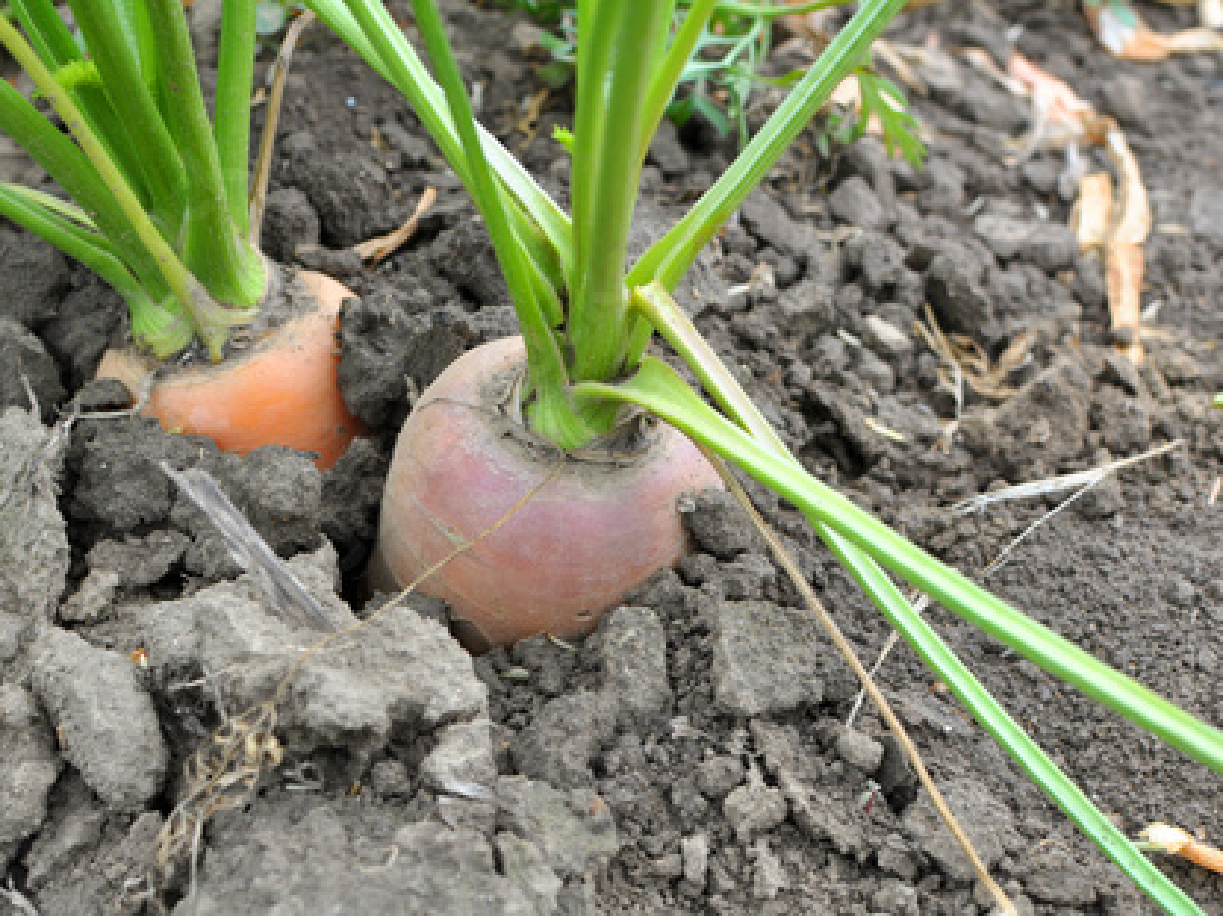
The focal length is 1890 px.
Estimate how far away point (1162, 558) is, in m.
0.29
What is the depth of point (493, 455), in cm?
26.8
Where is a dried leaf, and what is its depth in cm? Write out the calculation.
Position in the image: (1127, 245)
Edge pixels: (1118, 128), (1133, 360)
Apparent size = √((1133 - 1118)² + (360 - 128)²) = 232 px
Physical size ≈ 4.5 cm
Distance = focal length × physical size / apparent size = 1890 × 4.5 / 232 = 36.7 cm
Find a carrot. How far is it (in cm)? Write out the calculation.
Position in the image: (543, 531)
Edge pixels: (390, 481), (685, 543)
Apparent size = √((685 - 390)² + (543 - 481)²) = 301 px
Physical size ≈ 4.3 cm
Distance = focal length × physical size / apparent size = 1890 × 4.3 / 301 = 27.0 cm
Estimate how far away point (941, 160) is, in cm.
38.3
